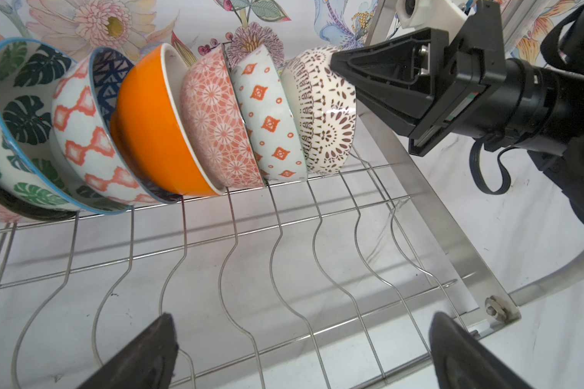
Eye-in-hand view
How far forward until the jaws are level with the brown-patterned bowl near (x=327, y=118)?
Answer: Estimated 138 mm.
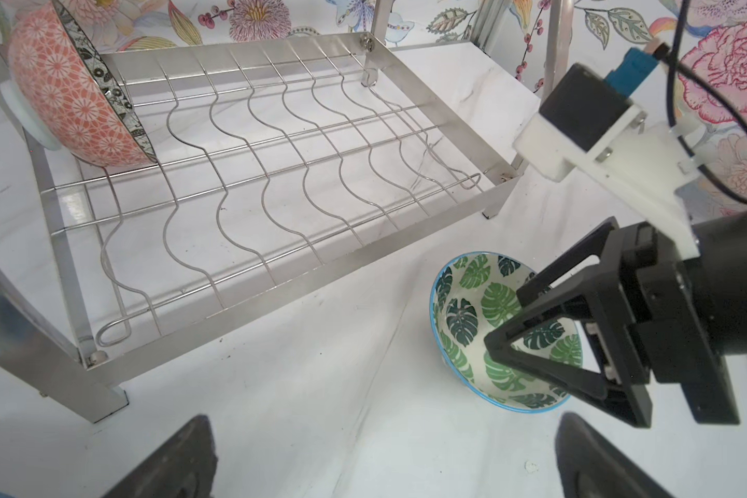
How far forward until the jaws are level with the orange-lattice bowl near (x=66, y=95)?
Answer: Estimated 179 mm.
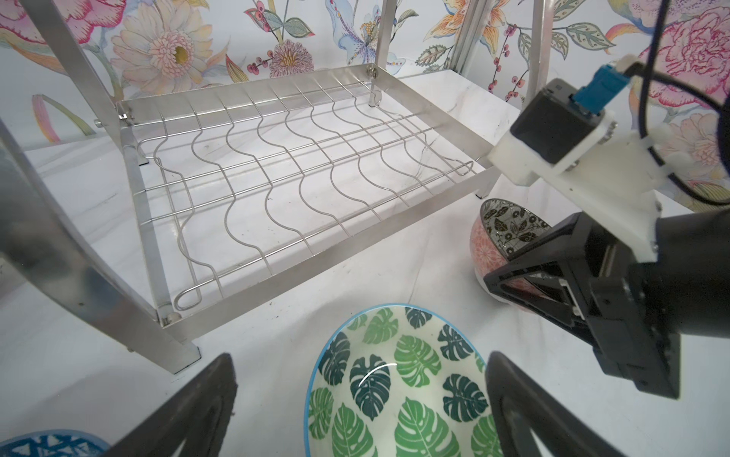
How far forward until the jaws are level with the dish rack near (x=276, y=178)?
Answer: Estimated 262 mm.
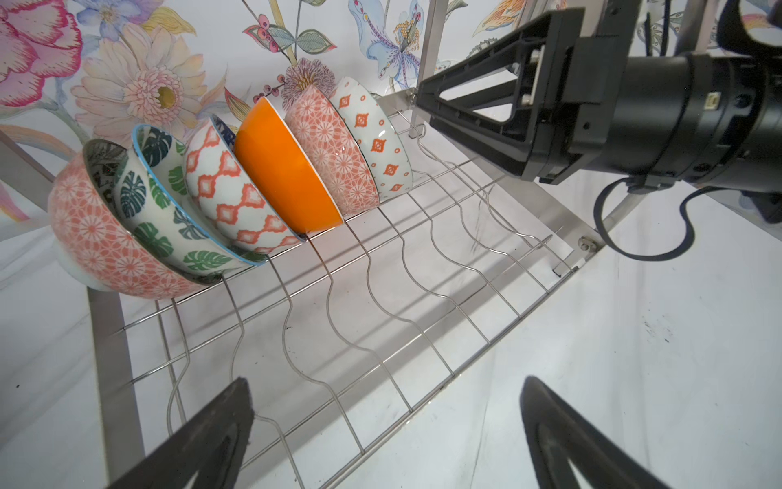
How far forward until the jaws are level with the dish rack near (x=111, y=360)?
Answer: Estimated 64 mm.
